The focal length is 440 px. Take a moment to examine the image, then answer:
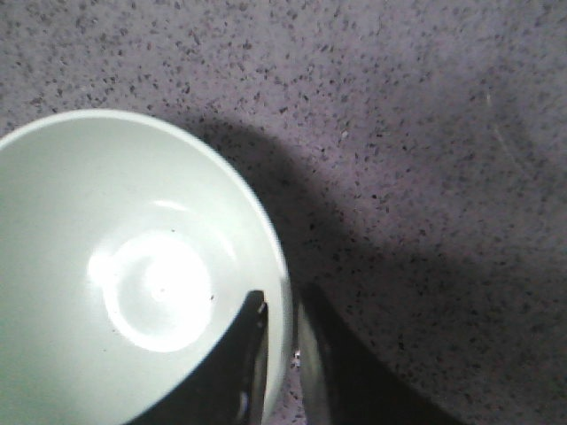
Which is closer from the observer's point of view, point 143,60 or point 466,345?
point 466,345

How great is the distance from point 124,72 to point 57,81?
0.115 feet

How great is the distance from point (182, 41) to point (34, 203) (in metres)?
0.097

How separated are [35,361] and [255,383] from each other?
13.0 cm

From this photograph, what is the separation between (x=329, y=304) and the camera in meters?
0.103

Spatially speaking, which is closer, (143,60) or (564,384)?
(564,384)

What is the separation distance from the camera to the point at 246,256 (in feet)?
0.583

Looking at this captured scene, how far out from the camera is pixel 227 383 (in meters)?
0.071

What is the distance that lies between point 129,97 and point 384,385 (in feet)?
0.593

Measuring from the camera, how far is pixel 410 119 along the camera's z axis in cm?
18.7

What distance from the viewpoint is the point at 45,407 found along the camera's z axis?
16.8 centimetres

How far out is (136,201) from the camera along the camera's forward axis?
0.190 m

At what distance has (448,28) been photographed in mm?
187

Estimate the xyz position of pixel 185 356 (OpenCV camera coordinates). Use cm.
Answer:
(-4.1, 6.6, 18.8)

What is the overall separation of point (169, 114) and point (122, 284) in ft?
0.263

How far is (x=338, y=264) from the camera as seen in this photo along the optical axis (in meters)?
0.187

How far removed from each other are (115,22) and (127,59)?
1.9 centimetres

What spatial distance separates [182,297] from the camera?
0.630ft

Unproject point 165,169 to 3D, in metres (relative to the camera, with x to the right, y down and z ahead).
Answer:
(-0.045, -0.013, 0.170)

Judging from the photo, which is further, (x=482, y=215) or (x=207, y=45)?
(x=207, y=45)

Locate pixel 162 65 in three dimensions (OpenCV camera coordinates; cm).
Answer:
(-5.5, -6.4, 20.6)
